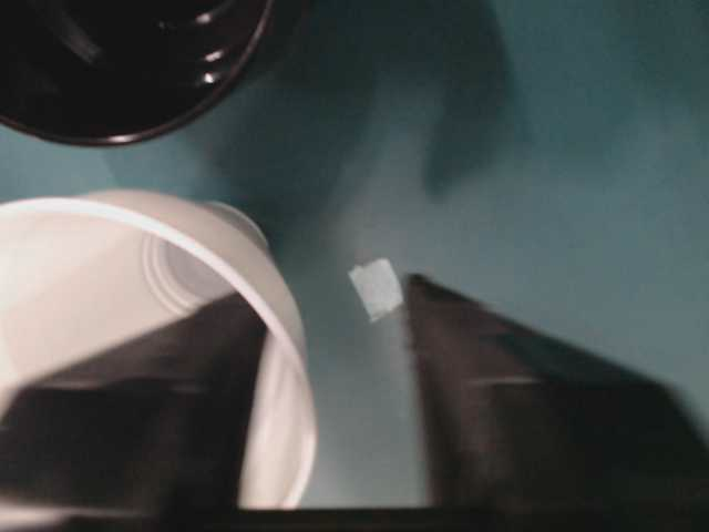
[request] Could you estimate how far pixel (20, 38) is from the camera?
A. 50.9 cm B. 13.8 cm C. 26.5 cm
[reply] B. 13.8 cm
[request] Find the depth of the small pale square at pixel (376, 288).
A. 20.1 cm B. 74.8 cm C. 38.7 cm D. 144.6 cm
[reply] A. 20.1 cm
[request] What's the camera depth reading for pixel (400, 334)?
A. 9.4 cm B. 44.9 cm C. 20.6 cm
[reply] C. 20.6 cm
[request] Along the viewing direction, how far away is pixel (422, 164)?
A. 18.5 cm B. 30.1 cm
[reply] A. 18.5 cm
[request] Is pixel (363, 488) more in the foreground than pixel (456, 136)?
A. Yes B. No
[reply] B. No
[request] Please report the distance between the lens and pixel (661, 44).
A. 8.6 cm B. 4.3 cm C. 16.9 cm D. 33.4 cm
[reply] C. 16.9 cm
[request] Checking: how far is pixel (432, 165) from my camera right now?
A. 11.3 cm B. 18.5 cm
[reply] B. 18.5 cm
